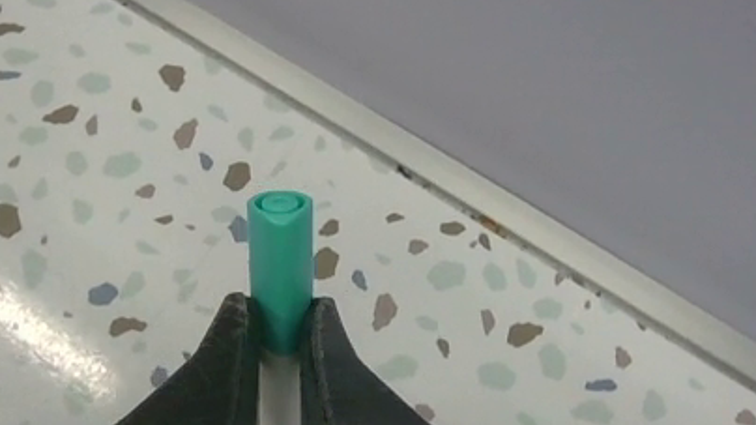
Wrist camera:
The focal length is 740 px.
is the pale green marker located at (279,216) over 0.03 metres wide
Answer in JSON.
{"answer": false}
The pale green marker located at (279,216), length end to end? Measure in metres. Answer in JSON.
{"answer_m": 0.03}
